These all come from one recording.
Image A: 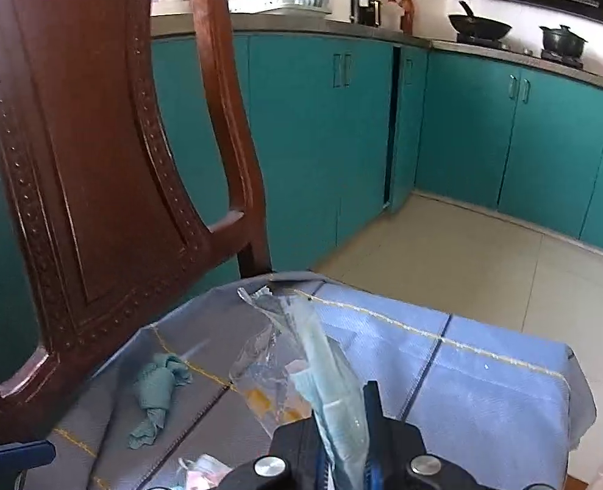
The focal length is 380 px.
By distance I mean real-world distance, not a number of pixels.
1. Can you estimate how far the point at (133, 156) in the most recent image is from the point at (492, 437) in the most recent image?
398 mm
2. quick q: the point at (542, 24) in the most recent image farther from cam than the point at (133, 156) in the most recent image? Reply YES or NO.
YES
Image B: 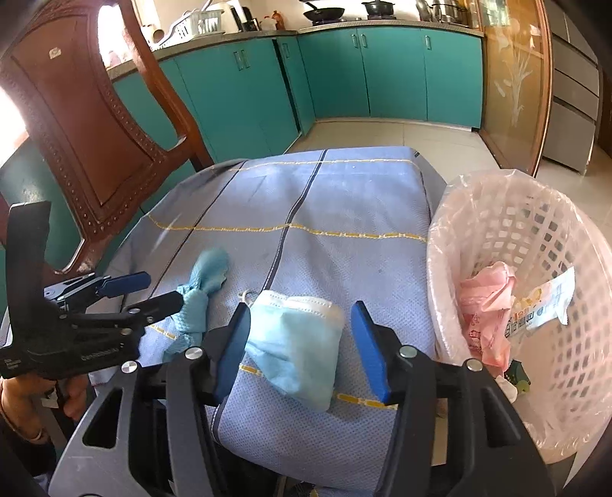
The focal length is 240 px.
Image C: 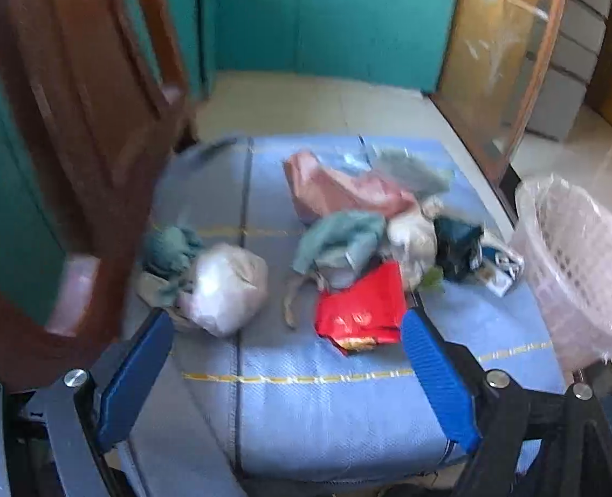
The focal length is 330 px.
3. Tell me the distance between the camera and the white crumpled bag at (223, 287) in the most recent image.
206 mm
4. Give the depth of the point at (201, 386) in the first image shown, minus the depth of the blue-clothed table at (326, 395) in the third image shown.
106 mm
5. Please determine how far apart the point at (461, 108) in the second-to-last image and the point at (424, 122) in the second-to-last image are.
310 mm
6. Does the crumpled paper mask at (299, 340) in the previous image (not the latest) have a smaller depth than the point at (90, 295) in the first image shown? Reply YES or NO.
YES
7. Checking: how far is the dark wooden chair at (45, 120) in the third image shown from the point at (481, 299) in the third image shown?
371 mm
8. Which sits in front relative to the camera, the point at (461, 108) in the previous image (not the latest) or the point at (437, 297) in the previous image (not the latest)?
The point at (437, 297) in the previous image (not the latest)
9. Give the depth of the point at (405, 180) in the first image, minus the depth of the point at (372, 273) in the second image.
1425 mm
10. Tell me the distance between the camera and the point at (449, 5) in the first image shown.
1676 mm
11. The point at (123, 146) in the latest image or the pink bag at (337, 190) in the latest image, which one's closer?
The point at (123, 146) in the latest image
